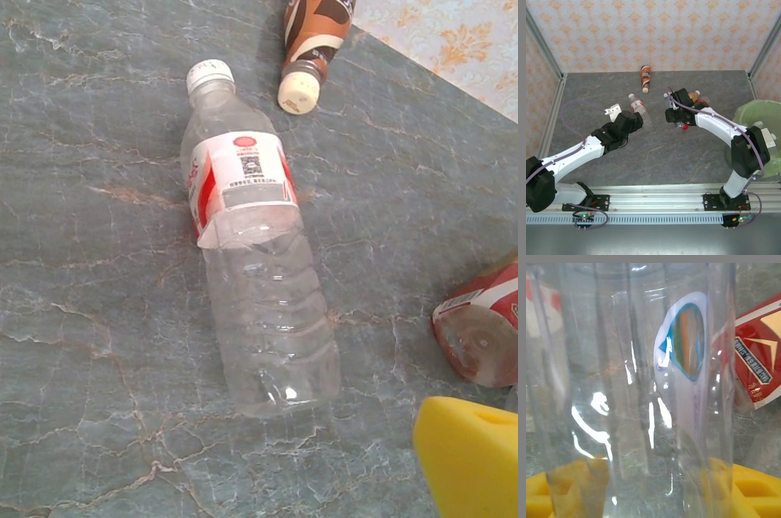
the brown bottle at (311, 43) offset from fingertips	right 8.6 cm, up 8.1 cm and forward 32.0 cm
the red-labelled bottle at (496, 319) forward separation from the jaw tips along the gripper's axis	17.5 cm
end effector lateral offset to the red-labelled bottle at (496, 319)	right 19.9 cm
